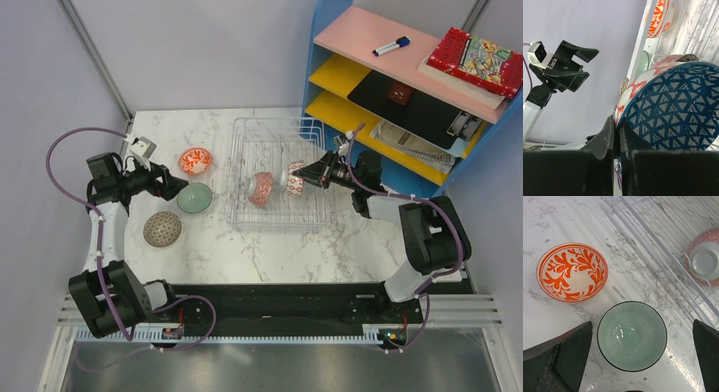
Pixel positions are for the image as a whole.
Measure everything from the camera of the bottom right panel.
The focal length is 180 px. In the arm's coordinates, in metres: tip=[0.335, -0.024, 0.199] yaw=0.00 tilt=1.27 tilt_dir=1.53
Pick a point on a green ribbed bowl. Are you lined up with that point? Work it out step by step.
Green ribbed bowl: pixel (631, 335)
Going straight down, the gripper lands at: (628, 350)
Gap right in the image: about 0.006 m
Gap up in the image: about 0.026 m
Image right, in the arm's axes = (cos(yaw), sin(yaw)) = (cos(0.00), sin(0.00)) = (1.000, 0.000)
Image up, in the arm's axes = (-sin(yaw), cos(yaw)) = (0.000, 1.000)
Move = gap right * image right + gap up * image up = 0.006 * (1.000, 0.000) + 0.026 * (0.000, 1.000) = (0.006, 0.026) m
Target = tip + move = (0.335, -0.024) + (0.006, 0.026) = (0.341, 0.002) m
Length of the move = sqrt(0.006^2 + 0.026^2) = 0.027 m
Lined up (within 0.02 m)? 0.027 >= 0.02, so no
